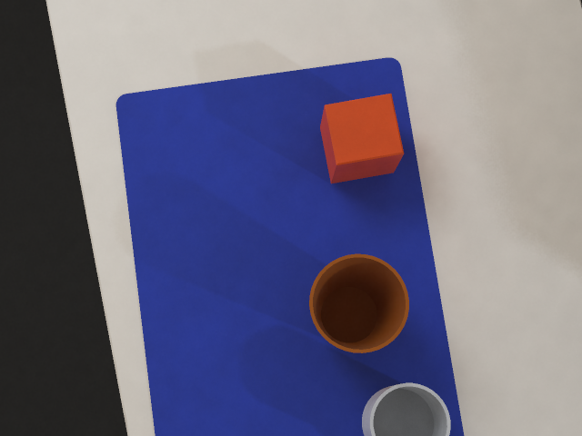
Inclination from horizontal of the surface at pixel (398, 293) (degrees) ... 83
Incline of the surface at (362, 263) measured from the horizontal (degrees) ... 83
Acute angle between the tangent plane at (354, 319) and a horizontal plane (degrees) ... 0
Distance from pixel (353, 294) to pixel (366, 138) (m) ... 0.154
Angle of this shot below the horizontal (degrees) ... 79
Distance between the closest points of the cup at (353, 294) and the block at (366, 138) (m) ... 0.089
